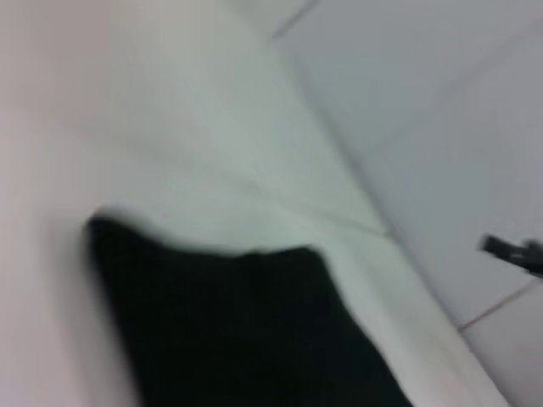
pixel (x=111, y=354) z distance from camera: 306 mm
pixel (x=142, y=132) z distance from camera: 528 mm
pixel (x=484, y=138) z distance from camera: 871 mm
pixel (x=365, y=360) z distance from camera: 506 mm
pixel (x=204, y=156) z distance from camera: 604 mm
pixel (x=17, y=314) z distance from camera: 281 mm
distance camera to pixel (x=75, y=120): 448 mm
range pixel (x=204, y=156) to pixel (x=17, y=314): 349 mm
